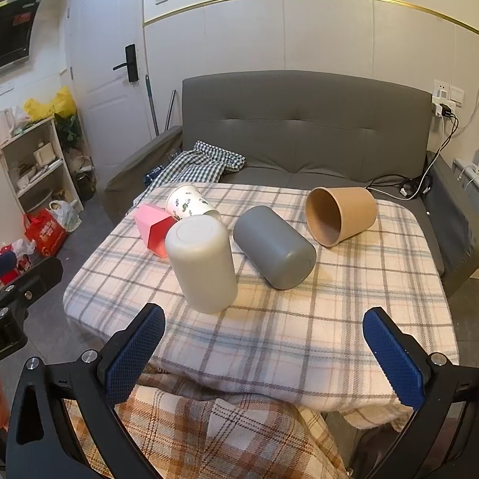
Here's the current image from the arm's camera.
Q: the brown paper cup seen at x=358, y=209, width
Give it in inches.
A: 3 inches
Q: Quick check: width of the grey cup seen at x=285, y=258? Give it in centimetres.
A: 7 centimetres
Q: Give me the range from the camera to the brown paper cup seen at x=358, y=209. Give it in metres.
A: 0.32 metres
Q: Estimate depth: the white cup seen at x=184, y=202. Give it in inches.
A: 14 inches
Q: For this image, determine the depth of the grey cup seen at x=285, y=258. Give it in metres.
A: 0.26 metres
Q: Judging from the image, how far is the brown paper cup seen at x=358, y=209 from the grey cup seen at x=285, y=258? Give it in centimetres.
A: 14 centimetres
